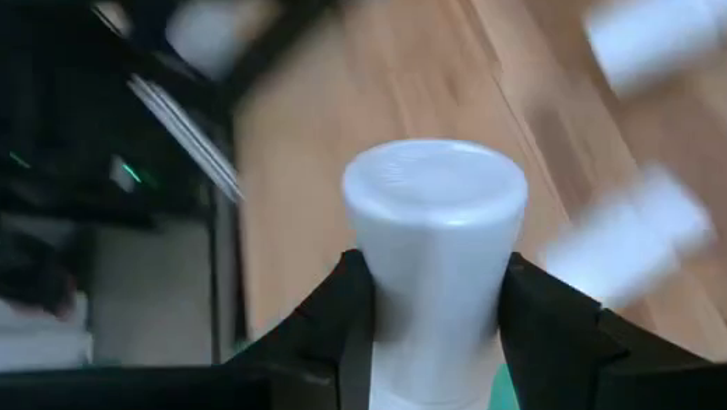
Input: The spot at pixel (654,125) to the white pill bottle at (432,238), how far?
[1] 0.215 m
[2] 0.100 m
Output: 1
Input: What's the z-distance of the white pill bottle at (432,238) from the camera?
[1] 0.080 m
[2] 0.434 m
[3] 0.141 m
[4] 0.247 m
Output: 1
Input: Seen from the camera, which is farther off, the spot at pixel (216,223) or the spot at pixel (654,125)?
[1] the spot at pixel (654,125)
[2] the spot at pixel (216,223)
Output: 2
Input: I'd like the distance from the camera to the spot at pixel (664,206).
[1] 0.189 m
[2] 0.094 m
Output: 1
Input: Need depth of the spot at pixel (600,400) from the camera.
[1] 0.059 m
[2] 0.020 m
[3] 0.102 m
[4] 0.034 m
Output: 1
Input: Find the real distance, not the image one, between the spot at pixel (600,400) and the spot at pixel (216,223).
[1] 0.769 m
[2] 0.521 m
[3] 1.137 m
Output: 2
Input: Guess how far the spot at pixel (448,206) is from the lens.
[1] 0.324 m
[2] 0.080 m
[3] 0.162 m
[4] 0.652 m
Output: 2
